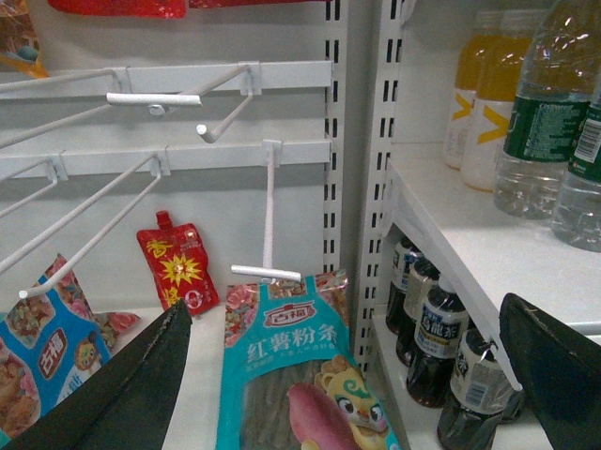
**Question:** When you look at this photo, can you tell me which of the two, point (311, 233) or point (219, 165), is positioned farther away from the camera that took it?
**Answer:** Point (311, 233).

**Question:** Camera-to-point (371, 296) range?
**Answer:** 67.5 cm.

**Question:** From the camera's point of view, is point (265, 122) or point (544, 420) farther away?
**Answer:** Point (265, 122).

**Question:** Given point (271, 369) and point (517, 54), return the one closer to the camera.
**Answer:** Point (517, 54).

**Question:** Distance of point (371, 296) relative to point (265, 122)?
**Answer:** 35.8 cm.

